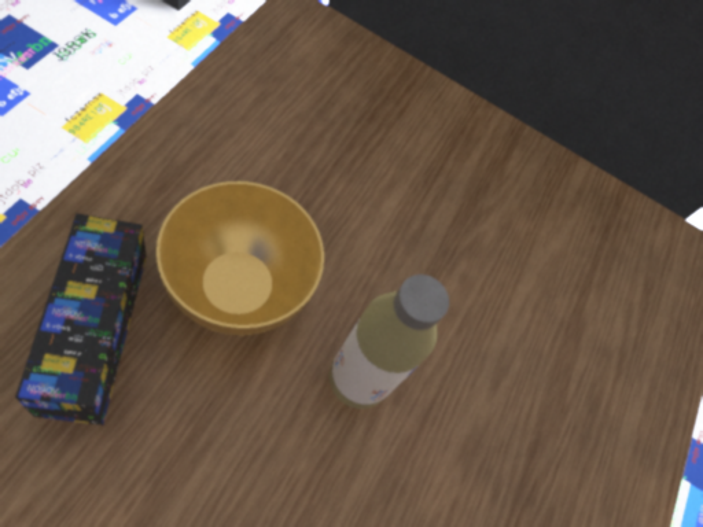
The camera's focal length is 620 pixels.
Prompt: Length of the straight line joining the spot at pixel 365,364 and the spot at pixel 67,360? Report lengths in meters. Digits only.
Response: 0.193

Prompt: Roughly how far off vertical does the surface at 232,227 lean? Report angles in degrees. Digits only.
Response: 42

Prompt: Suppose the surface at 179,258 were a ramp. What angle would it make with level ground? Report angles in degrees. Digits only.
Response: 53

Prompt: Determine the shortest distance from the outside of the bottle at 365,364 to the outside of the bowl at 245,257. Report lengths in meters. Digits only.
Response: 0.039

